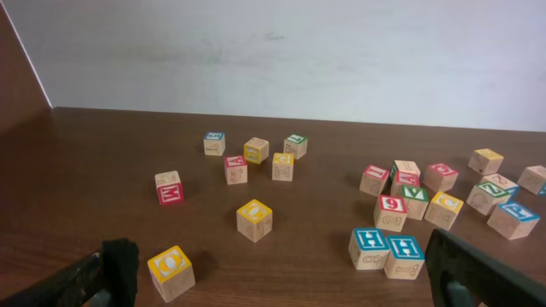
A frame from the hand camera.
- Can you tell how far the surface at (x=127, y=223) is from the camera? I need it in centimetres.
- 33.5 cm
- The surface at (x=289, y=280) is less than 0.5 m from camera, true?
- yep
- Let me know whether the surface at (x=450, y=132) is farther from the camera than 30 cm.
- yep
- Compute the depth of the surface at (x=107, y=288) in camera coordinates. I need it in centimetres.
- 7.9 cm
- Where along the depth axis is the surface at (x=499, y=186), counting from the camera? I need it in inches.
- 14.8 in
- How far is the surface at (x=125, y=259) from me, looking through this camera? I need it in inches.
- 3.4 in
